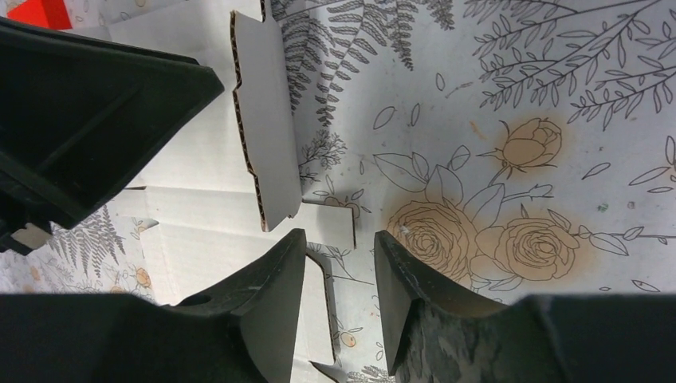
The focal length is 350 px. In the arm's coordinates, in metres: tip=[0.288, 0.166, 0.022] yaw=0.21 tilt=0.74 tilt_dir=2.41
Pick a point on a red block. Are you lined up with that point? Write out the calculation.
Red block: pixel (48, 19)
Going straight down, the gripper lands at: (357, 224)
Offset right in the picture ≈ -0.209 m
Offset up in the picture ≈ 0.106 m
Picture right, in the arm's axes = (cos(yaw), sin(yaw)) = (cos(0.21), sin(0.21)) = (0.978, 0.208)
Picture up, in the arm's axes = (-sin(yaw), cos(yaw)) = (-0.208, 0.978)
Move = offset right · picture right + offset up · picture up = -0.209 · (0.978, 0.208) + 0.106 · (-0.208, 0.978) = (-0.226, 0.060) m
Target = tip + move = (0.288, 0.166) + (-0.226, 0.060) = (0.062, 0.226) m
Distance to move = √((-0.226)² + 0.060²) = 0.234 m
Lined up (within 0.02 m)? 0.234 ≥ 0.02, so no
